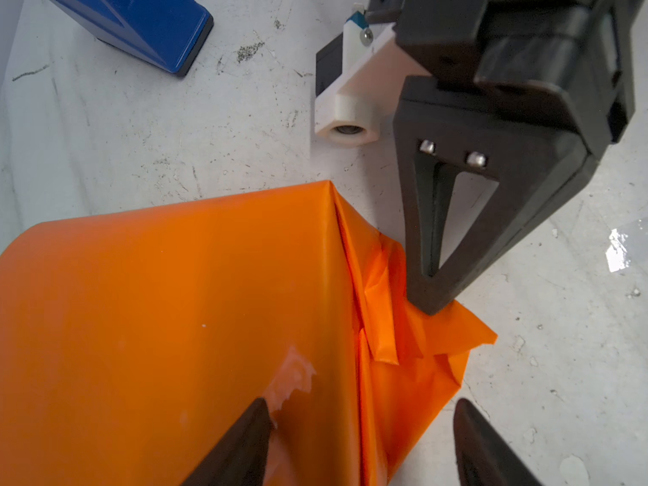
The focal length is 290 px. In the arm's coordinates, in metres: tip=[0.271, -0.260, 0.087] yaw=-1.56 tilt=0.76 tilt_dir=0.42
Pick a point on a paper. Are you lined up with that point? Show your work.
Paper: pixel (409, 327)
Going straight down, the gripper lands at: (400, 384)
Gap right in the image ≈ 0.007 m
Gap up in the image ≈ 0.027 m
Image right, in the arm's axes = (cos(yaw), sin(yaw)) = (cos(-1.56), sin(-1.56)) = (0.011, -1.000)
Image up, in the arm's axes = (-sin(yaw), cos(yaw)) = (1.000, 0.011)
Move = gap right × image right + gap up × image up = 0.007 × (0.011, -1.000) + 0.027 × (1.000, 0.011) = (0.027, -0.007) m
Target = tip + move = (0.271, -0.260) + (0.027, -0.007) = (0.298, -0.267) m
Distance to move = √(0.027² + (-0.007)²) = 0.028 m
Lined up (within 0.02 m)? 0.028 ≥ 0.02, so no
